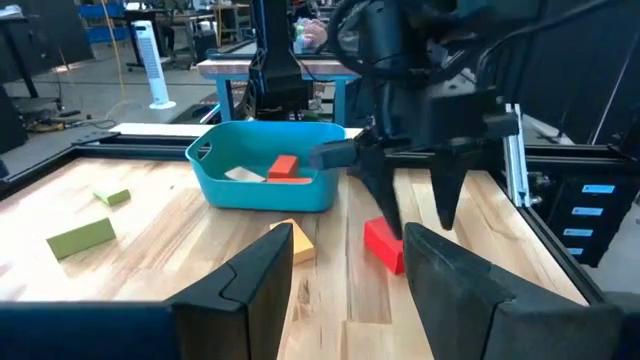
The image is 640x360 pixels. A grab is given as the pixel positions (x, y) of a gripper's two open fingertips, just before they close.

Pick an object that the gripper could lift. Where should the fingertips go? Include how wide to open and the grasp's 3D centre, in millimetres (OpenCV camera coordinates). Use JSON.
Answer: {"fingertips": [[43, 258], [121, 227]], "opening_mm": 78, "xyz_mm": [-274, 68, 372]}

